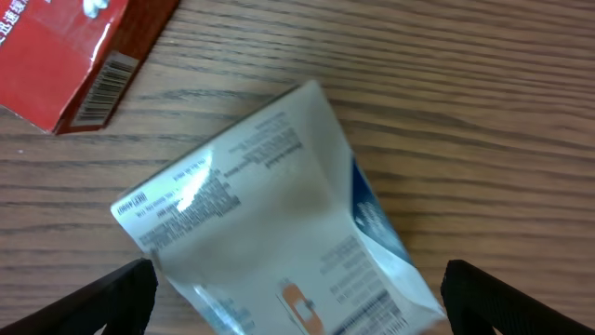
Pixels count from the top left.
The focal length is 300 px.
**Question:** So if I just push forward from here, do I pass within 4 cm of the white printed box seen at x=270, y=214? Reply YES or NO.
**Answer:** YES.

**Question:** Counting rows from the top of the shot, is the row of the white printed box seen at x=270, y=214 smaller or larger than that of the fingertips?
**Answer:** Smaller.

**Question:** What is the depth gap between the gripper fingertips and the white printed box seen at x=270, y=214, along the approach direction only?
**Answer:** 0.014 m.

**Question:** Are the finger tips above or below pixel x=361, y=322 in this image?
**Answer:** Above.

